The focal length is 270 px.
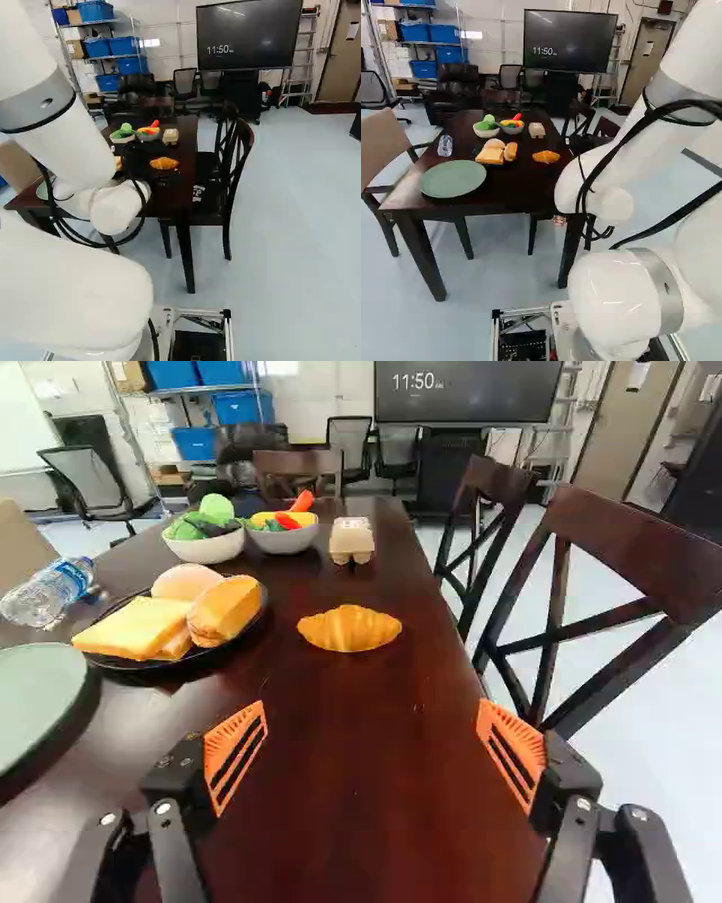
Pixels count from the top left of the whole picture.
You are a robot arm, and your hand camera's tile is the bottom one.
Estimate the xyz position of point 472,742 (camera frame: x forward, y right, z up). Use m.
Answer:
(0.269, 0.100, -0.099)

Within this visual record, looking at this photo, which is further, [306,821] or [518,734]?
[306,821]

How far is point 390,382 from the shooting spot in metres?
2.518

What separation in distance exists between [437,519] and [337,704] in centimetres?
352.6

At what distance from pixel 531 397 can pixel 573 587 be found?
1.946 meters

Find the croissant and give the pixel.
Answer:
[350, 630]

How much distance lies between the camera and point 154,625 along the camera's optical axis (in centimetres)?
35.8

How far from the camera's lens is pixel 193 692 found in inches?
12.63

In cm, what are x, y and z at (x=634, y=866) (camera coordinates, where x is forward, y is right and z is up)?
(8.9, 9.1, -7.8)

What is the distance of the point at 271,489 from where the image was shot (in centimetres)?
109.2

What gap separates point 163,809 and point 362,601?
407 millimetres

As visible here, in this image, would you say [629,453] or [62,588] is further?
[629,453]

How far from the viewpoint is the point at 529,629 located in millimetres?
1597

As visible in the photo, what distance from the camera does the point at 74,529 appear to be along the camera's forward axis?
321.0cm

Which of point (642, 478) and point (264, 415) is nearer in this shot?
point (264, 415)

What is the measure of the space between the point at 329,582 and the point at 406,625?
197 mm

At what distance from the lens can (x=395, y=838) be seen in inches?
8.14

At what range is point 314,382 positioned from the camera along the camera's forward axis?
2.983 meters
